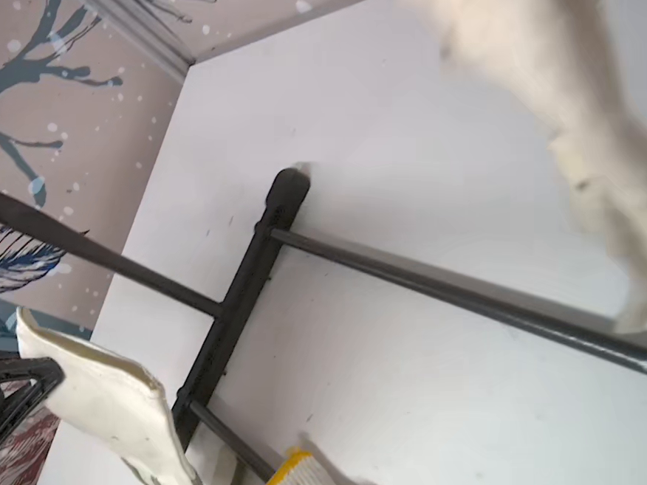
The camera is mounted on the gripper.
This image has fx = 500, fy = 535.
Operator: how far away is the spot at column 422, row 150 from the spot at column 172, row 348
(in mm) Digits only.
Robot: 335
Operator: Can you tell me which is farther away, the spot at column 100, row 403 or the spot at column 199, row 286?
Robot: spot at column 199, row 286
Operator: Find the depth of the spot at column 570, row 345. (in mm) Digits only.
Robot: 337
Operator: Estimate how far from the lens the spot at column 216, row 361 is. (in mm) Digits only.
Robot: 497
